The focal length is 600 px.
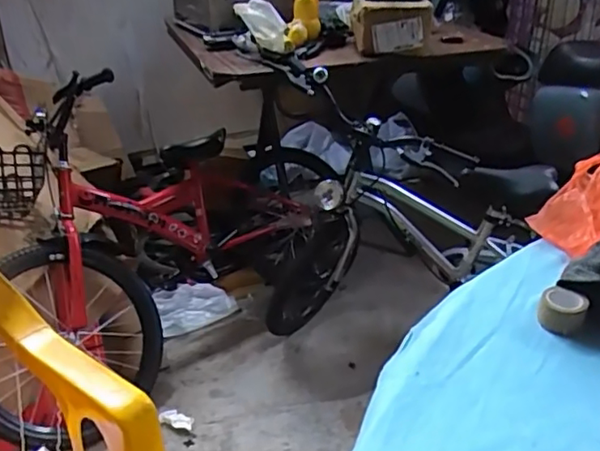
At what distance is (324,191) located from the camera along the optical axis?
1517 millimetres

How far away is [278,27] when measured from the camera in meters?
1.682

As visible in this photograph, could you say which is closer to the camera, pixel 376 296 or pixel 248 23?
pixel 248 23

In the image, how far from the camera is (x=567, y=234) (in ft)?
2.071

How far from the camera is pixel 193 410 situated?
1.592m

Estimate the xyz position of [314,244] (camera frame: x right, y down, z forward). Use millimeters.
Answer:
(42, 55, 1736)

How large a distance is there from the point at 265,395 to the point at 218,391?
0.462ft

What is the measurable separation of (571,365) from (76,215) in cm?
150.3

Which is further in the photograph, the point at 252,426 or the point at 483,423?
the point at 252,426

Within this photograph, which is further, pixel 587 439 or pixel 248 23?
pixel 248 23

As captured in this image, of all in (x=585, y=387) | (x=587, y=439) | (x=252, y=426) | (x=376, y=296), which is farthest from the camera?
(x=376, y=296)

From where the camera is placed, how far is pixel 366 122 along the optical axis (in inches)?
57.02

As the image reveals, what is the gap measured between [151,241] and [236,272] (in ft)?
1.425

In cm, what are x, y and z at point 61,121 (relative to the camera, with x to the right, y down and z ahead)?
(-81.5, -35.5, 203.9)

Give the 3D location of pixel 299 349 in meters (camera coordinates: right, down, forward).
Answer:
(-0.003, 0.377, 1.823)

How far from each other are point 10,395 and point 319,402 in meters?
0.771

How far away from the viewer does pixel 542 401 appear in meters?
0.442

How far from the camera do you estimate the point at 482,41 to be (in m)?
1.834

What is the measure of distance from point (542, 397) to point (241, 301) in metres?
1.663

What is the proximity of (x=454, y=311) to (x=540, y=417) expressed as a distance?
139 mm

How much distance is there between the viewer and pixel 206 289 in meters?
2.045

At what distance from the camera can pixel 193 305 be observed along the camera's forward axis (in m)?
2.018

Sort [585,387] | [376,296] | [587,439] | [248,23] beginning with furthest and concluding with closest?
1. [376,296]
2. [248,23]
3. [585,387]
4. [587,439]
